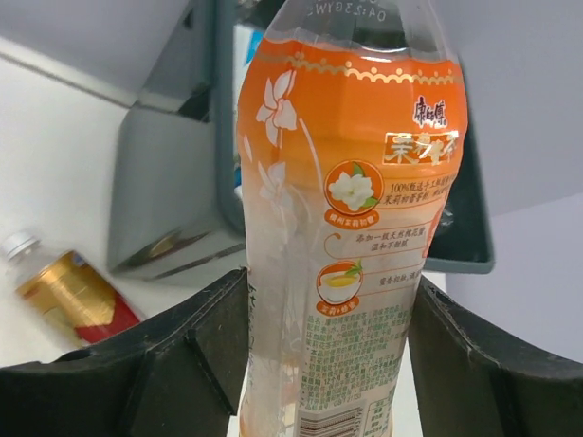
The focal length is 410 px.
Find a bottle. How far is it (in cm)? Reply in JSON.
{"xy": [352, 127], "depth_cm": 9.1}
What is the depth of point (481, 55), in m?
0.502
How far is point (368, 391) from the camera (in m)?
0.132
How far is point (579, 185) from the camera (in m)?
0.817
